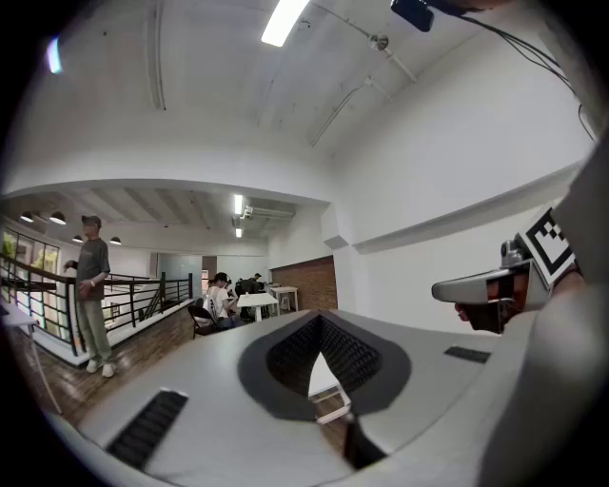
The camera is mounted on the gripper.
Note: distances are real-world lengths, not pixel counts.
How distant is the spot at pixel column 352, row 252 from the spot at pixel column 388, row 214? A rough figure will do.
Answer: I'd say 63 centimetres.
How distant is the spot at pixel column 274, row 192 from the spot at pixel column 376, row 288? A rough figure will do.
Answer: I'd say 160 centimetres.
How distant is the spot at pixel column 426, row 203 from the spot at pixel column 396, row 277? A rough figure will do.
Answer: I'd say 79 centimetres.
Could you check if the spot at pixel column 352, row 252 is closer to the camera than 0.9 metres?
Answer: no
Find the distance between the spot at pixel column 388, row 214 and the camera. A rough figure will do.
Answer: I'd say 131 centimetres.
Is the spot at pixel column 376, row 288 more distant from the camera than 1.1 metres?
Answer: yes
